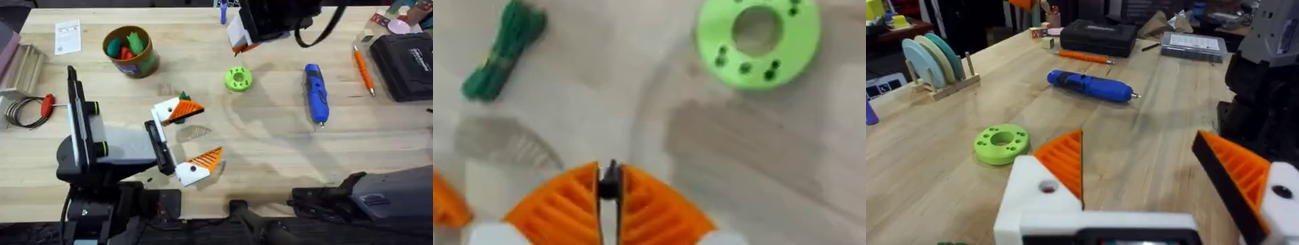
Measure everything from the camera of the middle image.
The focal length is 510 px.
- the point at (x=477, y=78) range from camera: 0.424 m.
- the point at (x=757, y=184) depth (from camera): 0.432 m.
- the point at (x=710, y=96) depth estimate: 0.428 m.
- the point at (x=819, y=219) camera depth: 0.429 m.
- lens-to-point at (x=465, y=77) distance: 0.451 m.
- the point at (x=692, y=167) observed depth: 0.437 m.
